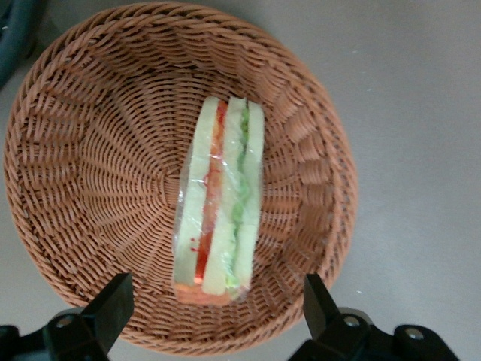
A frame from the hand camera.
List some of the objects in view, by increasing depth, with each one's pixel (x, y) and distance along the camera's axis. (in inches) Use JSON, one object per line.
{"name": "wrapped sandwich", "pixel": [217, 219], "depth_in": 6.8}
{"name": "brown wicker basket", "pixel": [101, 127], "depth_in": 10.6}

